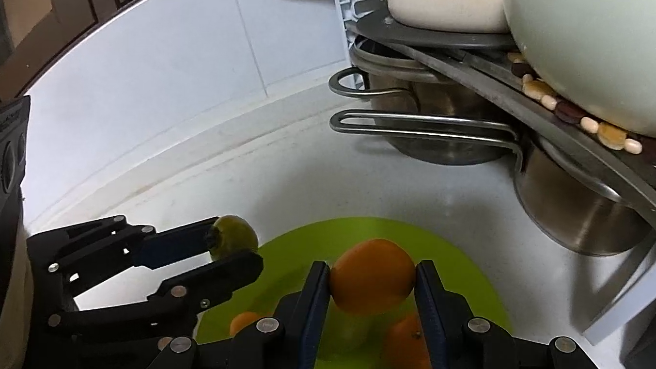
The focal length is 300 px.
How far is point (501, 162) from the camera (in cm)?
29.6
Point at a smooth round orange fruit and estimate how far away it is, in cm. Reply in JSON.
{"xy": [374, 275], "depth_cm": 10.8}
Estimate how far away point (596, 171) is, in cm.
11.0
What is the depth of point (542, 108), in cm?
13.6
